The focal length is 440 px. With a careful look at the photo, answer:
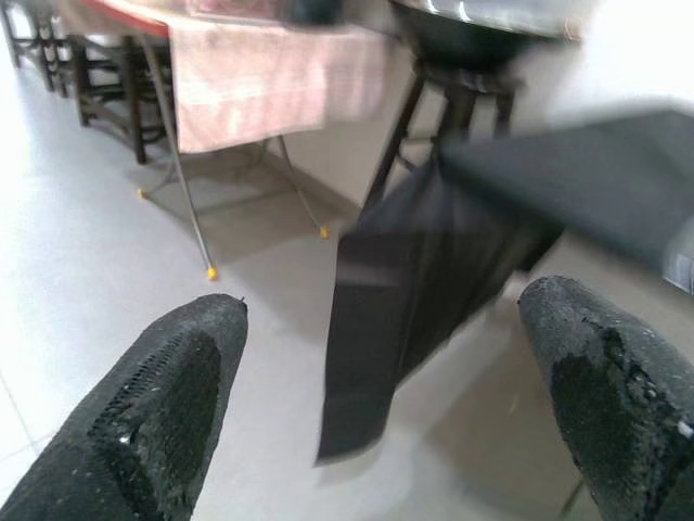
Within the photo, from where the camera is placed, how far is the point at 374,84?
43.20 inches

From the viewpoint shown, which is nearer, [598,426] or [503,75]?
[598,426]

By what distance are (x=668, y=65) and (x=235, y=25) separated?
0.880 metres

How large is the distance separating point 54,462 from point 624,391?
0.264 feet

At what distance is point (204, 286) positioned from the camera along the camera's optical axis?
120.0 cm

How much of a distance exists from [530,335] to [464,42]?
0.921 meters

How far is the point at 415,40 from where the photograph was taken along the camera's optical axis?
0.933 metres

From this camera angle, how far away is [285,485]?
0.841 metres

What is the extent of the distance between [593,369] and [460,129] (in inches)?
42.01

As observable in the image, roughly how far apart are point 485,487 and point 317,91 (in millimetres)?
913

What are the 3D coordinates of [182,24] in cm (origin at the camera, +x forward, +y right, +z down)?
(76.4, -29.0, -41.0)

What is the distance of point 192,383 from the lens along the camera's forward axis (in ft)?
0.243

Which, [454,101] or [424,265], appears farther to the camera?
[454,101]

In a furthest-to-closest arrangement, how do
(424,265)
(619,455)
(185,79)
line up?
(185,79) → (424,265) → (619,455)

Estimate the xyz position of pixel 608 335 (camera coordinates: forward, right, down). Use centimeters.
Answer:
(7.2, 4.2, 1.2)

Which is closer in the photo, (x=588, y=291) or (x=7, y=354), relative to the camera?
(x=588, y=291)

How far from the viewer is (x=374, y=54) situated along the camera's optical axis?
3.435ft

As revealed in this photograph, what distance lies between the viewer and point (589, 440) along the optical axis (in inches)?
2.96

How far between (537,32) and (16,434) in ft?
4.243

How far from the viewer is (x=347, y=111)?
108.2 cm

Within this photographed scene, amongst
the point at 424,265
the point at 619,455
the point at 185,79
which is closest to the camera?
the point at 619,455

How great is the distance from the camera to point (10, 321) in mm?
1012

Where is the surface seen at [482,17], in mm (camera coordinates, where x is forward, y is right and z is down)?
(871, 264, -479)
